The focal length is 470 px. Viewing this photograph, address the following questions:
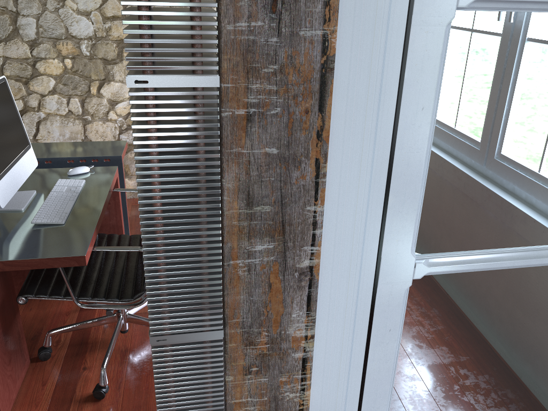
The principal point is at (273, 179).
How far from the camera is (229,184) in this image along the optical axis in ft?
2.19

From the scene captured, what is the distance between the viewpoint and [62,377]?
6.76 feet

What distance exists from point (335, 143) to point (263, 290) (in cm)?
26

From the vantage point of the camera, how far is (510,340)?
913 millimetres

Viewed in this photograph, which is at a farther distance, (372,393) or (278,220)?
(372,393)

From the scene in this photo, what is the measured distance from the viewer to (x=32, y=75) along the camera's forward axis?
10.9ft

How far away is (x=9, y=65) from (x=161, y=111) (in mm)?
3227

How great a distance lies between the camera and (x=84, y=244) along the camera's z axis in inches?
66.1

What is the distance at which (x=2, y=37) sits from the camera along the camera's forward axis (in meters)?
3.20

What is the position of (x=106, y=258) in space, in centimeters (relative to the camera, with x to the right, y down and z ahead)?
(-75, 36, 213)

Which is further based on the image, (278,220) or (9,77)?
(9,77)

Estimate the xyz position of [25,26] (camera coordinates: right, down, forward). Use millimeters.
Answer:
(-1675, -1028, 3194)

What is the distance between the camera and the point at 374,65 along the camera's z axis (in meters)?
0.65

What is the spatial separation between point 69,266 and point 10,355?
0.62 m

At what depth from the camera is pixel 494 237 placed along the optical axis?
812 mm

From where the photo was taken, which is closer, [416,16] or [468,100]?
[416,16]

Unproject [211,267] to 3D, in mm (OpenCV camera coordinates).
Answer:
(-94, 132, 706)

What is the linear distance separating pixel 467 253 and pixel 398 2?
442 millimetres

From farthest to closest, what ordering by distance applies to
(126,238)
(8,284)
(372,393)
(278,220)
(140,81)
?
(126,238) > (8,284) > (372,393) > (278,220) > (140,81)

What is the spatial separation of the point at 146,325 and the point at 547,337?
173 centimetres

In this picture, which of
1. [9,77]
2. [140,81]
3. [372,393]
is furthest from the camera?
[9,77]

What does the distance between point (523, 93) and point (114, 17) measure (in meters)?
3.11

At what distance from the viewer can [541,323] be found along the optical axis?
0.91 meters
